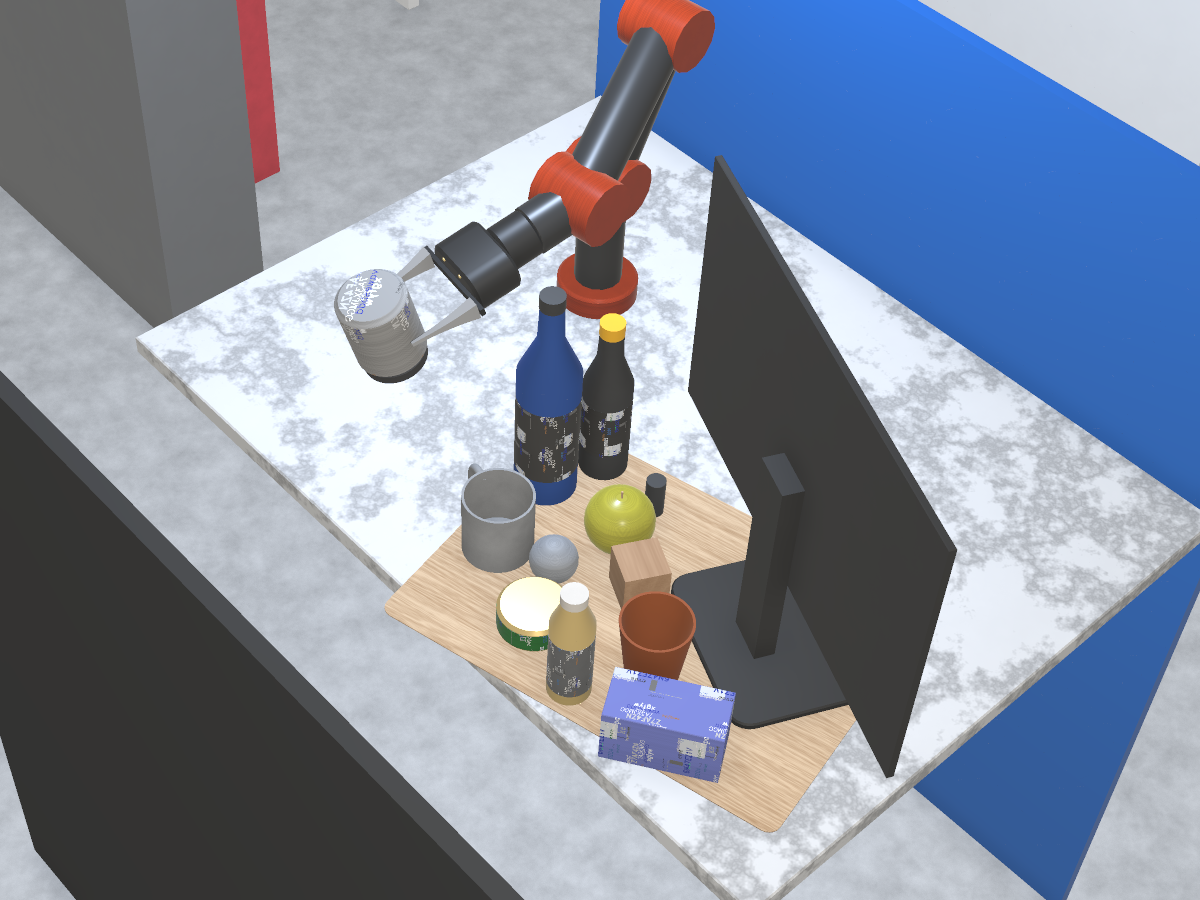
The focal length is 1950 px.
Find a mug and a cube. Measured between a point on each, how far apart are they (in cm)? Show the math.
Mug: pixel (497, 505), depth ≈ 227.1 cm
Cube: pixel (638, 569), depth ≈ 217.7 cm
Difference in the image plane ≈ 17.6 cm
Depth difference = 227.1 - 217.7 = 9.4 cm
Distance = √(difference in the image plane² + depth difference²) = √(17.6² + 9.4²) = 20.0 cm
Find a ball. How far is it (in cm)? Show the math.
Pixel: (554, 558)
Edge pixels: (531, 550), (577, 564)
Apparent size = √((577 - 531)² + (564 - 550)²) = 48 px
Actual size ≈ 5.4 cm
Distance = focal length × actual size / apparent size = 1950 × 5.4 / 48 = 219.4 cm
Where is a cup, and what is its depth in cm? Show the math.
Pixel: (656, 631)
Edge pixels: (646, 672), (663, 592)
Apparent size = √((663 - 646)² + (672 - 592)²) = 82 px
Actual size ≈ 9.2 cm
Distance = focal length × actual size / apparent size = 1950 × 9.2 / 82 = 218.8 cm
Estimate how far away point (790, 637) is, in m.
2.178
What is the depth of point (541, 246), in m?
2.241
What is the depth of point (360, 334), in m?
2.160
